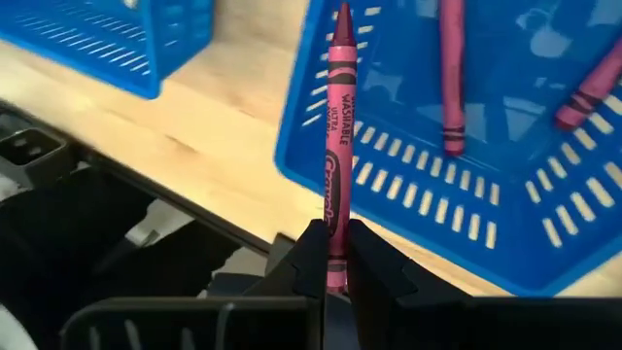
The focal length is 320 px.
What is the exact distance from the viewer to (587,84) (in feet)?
0.373

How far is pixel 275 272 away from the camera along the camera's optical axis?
68 mm

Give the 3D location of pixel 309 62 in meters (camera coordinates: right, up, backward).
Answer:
(0.000, 0.038, -0.104)

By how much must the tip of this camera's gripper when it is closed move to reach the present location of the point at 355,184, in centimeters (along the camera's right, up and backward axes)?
(0.8, 1.6, -2.0)

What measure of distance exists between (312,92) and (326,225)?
51mm

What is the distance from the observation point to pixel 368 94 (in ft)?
0.511

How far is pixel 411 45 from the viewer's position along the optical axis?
0.137 meters

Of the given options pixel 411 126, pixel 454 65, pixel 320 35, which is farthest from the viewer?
pixel 411 126

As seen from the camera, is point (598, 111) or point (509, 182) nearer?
point (598, 111)

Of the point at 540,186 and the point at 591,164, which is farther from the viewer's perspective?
the point at 540,186

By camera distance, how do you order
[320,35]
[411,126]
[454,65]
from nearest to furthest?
[320,35], [454,65], [411,126]

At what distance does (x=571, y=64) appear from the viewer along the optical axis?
11.8 cm

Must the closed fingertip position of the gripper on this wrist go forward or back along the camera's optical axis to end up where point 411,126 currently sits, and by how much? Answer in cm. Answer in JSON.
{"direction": "forward", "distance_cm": 4.6}

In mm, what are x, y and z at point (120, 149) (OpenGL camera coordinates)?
(-163, 24, -270)

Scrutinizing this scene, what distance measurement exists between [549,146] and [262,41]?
0.469 feet

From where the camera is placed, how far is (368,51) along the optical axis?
0.144 m

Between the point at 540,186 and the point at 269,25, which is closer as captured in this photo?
the point at 540,186

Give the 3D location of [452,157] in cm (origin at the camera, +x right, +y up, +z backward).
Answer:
(6.9, 0.9, -15.1)

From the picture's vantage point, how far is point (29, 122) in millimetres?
302

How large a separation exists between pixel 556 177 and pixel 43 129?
0.385 m

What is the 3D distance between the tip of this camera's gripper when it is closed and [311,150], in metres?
0.040

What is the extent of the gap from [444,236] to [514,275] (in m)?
0.026

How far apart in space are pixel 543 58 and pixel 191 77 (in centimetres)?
18.2

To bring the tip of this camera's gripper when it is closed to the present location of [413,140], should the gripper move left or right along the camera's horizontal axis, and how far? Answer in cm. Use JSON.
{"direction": "right", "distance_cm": 4.1}

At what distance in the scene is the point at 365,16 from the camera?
13.5 cm

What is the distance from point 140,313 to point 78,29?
19.9cm

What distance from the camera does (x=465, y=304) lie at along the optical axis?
0.040 m
